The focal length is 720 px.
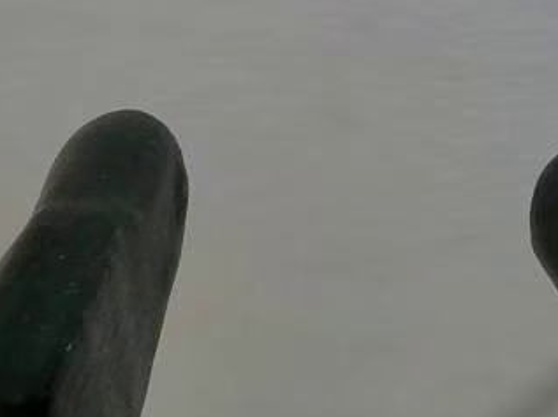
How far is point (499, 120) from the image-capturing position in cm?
26.3

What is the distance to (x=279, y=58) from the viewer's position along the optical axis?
0.251 metres

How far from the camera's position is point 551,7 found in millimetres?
229

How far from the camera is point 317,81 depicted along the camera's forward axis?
256 mm

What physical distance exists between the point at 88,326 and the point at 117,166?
0.027 m

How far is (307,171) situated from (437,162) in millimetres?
52

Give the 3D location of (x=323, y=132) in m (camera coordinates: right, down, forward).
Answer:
(0.017, -0.029, 0.272)

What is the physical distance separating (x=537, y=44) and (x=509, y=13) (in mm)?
17

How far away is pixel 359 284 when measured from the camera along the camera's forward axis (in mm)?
330

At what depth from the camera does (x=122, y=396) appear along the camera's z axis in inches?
2.98

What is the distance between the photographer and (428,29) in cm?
23.8

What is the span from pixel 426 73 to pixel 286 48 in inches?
2.02

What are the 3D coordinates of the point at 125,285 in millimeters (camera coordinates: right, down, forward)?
(-15, 8, 74)

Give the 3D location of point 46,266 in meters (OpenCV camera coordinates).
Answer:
(-0.021, 0.005, 0.068)

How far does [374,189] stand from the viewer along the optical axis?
0.290 meters

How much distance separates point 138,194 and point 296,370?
317 mm

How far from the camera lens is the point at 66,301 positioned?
0.065 metres

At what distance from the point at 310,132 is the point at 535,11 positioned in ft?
0.306
